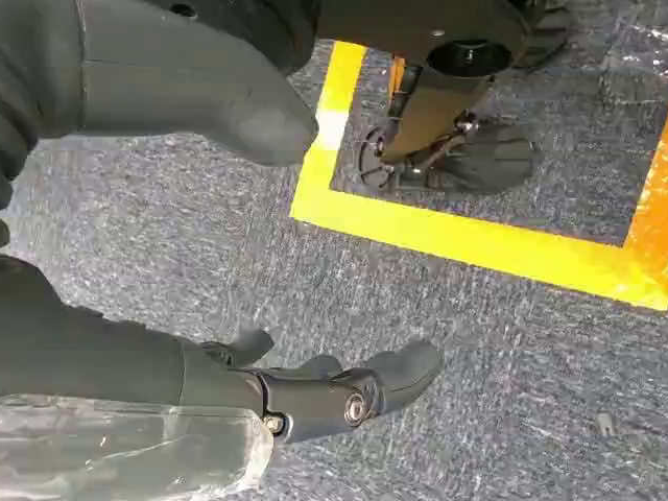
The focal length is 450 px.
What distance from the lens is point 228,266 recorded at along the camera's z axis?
2.512ft

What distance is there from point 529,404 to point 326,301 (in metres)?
0.300

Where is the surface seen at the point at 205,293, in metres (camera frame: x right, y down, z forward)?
(-0.226, 0.076, 0.784)

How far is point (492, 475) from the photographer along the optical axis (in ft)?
1.815

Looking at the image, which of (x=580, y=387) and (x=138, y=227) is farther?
(x=138, y=227)

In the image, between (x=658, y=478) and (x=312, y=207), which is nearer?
(x=658, y=478)

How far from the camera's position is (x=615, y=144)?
20.52 inches

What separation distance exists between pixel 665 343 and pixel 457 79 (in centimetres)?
39.6

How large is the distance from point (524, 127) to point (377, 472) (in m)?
0.492

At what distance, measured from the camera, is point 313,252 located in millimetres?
692

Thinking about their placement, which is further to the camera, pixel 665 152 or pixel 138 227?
pixel 138 227

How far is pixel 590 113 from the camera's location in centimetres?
53.5

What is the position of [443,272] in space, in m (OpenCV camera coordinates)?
(0.143, 0.030, 0.600)

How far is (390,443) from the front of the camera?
614mm

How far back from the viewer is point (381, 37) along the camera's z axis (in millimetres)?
234

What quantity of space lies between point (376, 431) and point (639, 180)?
44.7 cm

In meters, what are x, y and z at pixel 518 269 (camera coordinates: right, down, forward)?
(0.225, 0.024, 0.558)

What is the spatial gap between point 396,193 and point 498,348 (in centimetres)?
24.4

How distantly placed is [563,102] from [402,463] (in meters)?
0.502

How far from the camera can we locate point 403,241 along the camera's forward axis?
628mm

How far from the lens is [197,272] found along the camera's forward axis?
796mm
